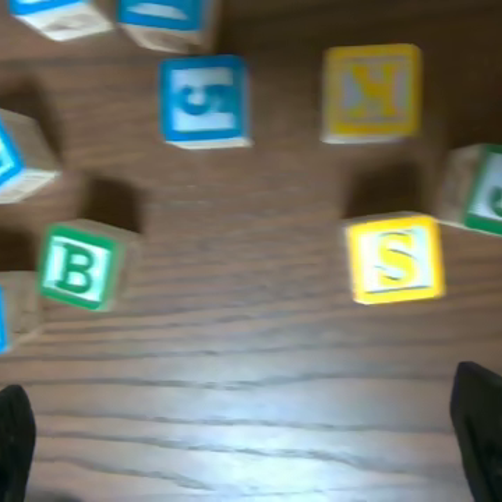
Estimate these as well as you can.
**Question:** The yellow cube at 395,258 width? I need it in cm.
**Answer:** About 3.2 centimeters, judging by the image.

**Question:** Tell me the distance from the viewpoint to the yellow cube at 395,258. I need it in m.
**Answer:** Somewhere near 0.163 meters.

